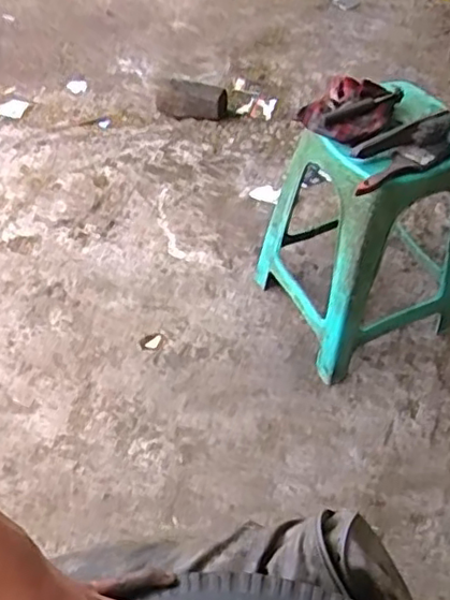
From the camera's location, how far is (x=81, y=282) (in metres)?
1.54

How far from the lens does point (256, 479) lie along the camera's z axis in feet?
4.04

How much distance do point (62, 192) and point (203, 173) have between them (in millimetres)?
370

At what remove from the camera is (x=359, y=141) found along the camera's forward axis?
43.13 inches

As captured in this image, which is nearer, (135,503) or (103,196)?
(135,503)

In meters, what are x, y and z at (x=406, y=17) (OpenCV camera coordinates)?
(0.607, -0.939, 2.283)

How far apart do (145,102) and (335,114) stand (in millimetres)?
1087

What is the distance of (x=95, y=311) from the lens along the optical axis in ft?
4.91

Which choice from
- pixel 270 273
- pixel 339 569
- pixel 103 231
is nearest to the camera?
pixel 339 569

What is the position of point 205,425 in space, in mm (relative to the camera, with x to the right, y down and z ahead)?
(-38, 248, 1311)

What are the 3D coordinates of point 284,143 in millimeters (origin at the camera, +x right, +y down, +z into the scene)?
(161, -421, 1837)

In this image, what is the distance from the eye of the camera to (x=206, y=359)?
140.4 cm

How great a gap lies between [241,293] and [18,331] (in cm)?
48.9

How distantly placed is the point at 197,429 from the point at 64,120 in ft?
3.85

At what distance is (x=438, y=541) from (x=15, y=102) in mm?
1750

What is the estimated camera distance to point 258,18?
2.23 meters

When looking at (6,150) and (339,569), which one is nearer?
(339,569)

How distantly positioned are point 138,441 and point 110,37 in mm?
1528

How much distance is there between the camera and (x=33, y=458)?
1272mm

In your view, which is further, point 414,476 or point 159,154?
point 159,154

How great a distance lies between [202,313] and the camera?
1.47 m

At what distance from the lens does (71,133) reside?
2.03 meters

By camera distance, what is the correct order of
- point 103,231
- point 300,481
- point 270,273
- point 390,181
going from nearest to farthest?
point 390,181, point 300,481, point 270,273, point 103,231
